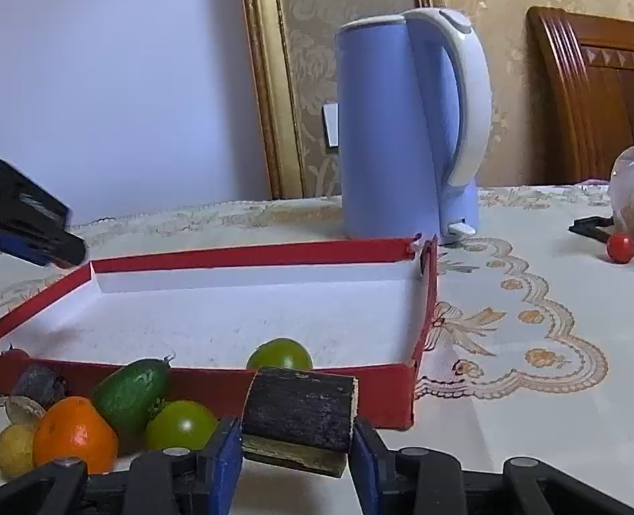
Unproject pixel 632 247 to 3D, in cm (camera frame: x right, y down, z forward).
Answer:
(27.6, -1.6, 37.6)

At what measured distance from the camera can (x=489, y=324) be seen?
0.31 metres

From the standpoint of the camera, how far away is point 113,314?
0.40 metres

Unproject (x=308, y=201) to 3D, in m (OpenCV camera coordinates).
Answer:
(-0.012, -0.084, 0.751)

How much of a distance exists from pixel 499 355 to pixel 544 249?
20.9 centimetres

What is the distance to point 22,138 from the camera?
3.379ft

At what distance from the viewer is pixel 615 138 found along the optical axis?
96.4 cm

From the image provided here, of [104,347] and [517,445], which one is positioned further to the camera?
[104,347]

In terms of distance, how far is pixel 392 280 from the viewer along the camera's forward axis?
38.7cm

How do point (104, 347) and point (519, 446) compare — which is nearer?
point (519, 446)

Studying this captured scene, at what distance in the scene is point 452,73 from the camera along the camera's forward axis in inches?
17.40

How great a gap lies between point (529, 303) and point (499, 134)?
2.754ft

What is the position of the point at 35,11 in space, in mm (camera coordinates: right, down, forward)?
(-650, -605, 951)

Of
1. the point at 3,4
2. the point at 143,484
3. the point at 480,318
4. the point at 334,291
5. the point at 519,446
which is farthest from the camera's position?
the point at 3,4

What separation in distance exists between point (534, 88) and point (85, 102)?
1025mm

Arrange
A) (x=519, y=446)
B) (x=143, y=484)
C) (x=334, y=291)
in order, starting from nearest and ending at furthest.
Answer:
1. (x=143, y=484)
2. (x=519, y=446)
3. (x=334, y=291)

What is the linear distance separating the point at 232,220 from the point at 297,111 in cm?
39.8

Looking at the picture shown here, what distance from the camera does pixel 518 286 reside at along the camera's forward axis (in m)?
0.36

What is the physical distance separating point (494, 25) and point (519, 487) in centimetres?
114.9

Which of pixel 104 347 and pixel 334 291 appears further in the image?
pixel 334 291

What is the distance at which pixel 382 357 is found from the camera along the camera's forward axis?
285mm

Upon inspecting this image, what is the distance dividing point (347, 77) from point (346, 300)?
238mm

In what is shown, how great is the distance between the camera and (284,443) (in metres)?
0.12
